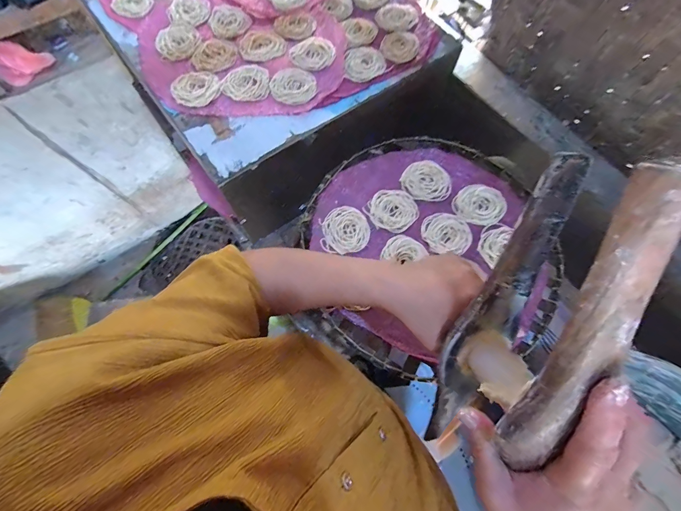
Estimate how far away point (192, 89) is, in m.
0.494
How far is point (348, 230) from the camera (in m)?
0.455
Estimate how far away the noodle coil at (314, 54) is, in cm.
53.5
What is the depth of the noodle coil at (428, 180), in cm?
49.9
